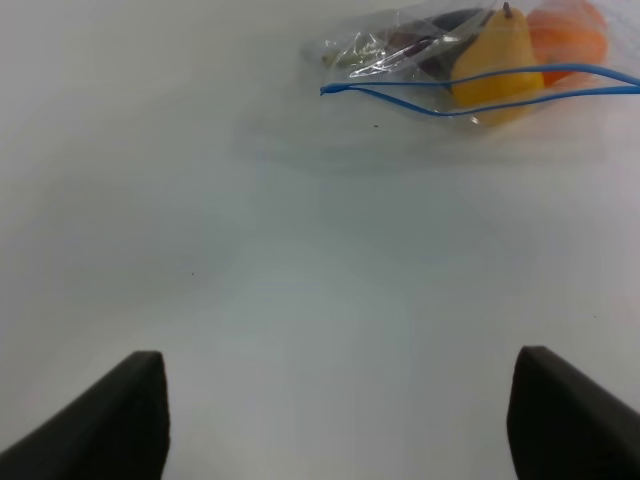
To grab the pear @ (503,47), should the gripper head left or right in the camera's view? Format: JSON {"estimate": "right"}
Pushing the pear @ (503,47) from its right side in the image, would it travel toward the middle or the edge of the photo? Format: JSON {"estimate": "the middle"}
